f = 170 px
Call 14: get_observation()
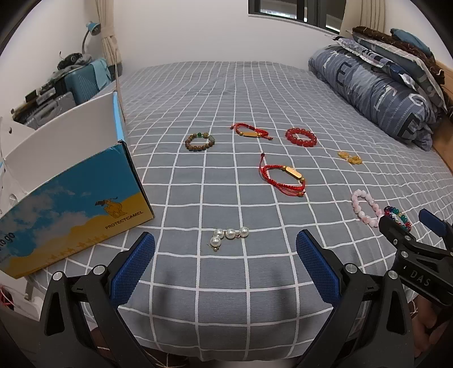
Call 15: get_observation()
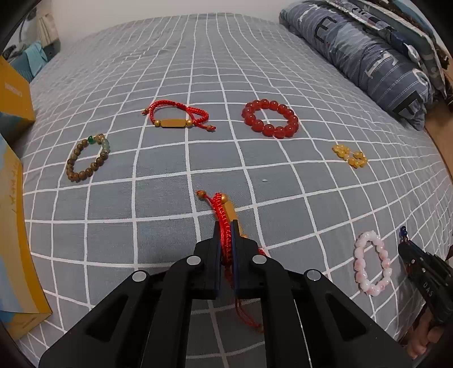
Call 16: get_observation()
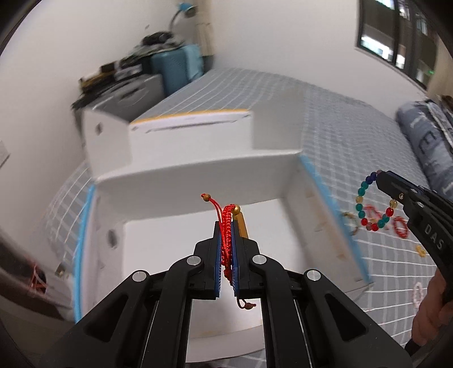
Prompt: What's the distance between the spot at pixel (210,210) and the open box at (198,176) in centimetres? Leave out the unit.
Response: 9.6

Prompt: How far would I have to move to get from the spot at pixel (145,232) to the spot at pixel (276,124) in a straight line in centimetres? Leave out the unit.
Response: 33.8

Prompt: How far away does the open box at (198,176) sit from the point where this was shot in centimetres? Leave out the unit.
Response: 25.8

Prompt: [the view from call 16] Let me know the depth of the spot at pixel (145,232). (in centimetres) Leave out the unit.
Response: 29.1

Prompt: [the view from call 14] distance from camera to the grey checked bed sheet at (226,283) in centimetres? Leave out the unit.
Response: 15.3

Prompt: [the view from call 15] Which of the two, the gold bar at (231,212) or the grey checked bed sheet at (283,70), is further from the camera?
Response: grey checked bed sheet

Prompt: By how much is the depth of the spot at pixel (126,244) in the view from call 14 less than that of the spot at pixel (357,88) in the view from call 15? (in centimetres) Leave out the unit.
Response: 23.9

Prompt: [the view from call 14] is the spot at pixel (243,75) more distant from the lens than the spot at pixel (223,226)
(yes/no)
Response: yes

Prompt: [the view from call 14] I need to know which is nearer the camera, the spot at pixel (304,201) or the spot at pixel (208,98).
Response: spot at pixel (304,201)

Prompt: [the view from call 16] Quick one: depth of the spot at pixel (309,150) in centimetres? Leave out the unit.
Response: 50.5

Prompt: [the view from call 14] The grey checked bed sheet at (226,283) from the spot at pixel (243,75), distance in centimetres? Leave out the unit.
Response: 98.9

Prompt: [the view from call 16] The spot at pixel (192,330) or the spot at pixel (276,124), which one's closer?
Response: spot at pixel (192,330)

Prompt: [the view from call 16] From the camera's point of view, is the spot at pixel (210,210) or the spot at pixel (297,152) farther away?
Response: spot at pixel (210,210)

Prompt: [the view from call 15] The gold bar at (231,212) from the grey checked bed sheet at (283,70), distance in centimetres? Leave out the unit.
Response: 39.4

